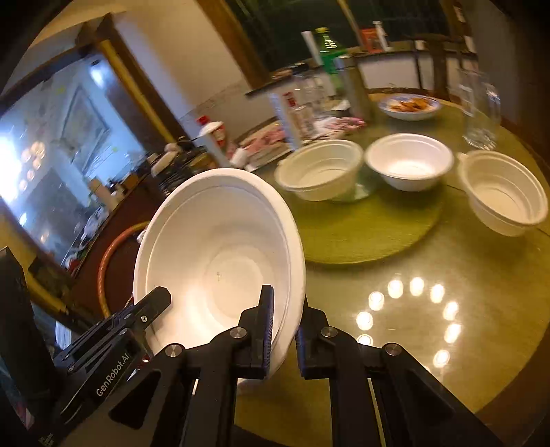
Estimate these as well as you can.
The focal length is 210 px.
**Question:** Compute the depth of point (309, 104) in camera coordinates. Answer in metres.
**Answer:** That's 0.582 metres.

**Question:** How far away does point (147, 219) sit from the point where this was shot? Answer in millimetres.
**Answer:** 1271 millimetres, roughly.

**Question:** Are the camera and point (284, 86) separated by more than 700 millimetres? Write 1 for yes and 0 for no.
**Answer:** 1

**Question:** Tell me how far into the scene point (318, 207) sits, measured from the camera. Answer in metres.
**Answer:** 0.343 metres, roughly.

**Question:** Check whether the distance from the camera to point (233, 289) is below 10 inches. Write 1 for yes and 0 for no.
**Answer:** 1

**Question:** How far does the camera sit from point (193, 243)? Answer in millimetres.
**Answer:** 180 millimetres.

